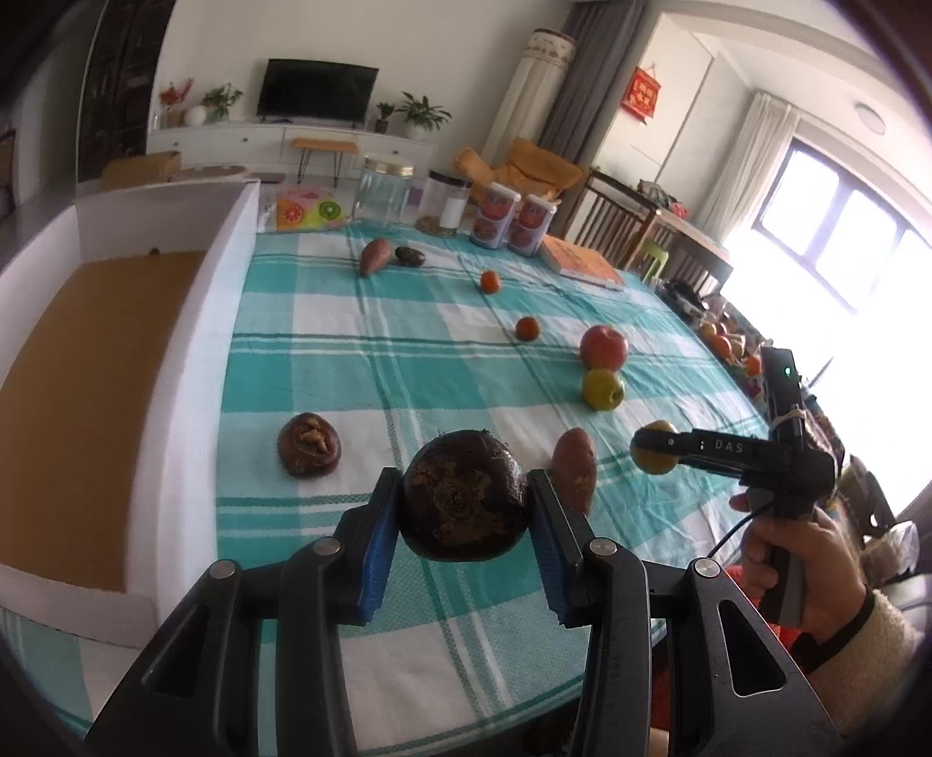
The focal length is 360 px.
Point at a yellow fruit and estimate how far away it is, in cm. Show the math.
Location: (603, 390)
Endpoints: (603, 368), (603, 410)
Span in the image = 410 - 368 = 42 px
Actual span ≈ 4.7 cm
Depth = focal length * actual span / span in the image = 360 * 4.7 / 42 = 40.3 cm
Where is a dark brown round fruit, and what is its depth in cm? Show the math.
Location: (464, 508)
Endpoints: (403, 495), (524, 495)
Span in the image = 524 - 403 = 121 px
Actual span ≈ 3.6 cm
Depth = focal length * actual span / span in the image = 360 * 3.6 / 121 = 10.7 cm
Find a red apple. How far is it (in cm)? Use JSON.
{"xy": [603, 348], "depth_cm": 43.0}
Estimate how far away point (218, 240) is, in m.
0.230
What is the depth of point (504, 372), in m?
0.392
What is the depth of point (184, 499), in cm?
12.7
